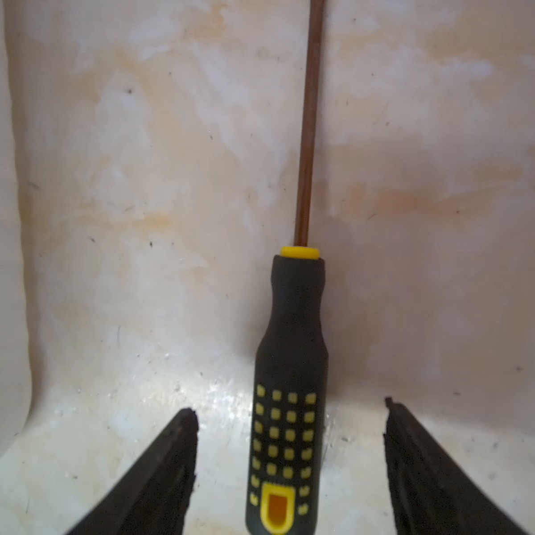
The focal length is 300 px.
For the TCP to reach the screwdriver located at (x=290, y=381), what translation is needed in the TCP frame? Go 0.1cm to the right, 1.7cm up and 0.5cm forward.
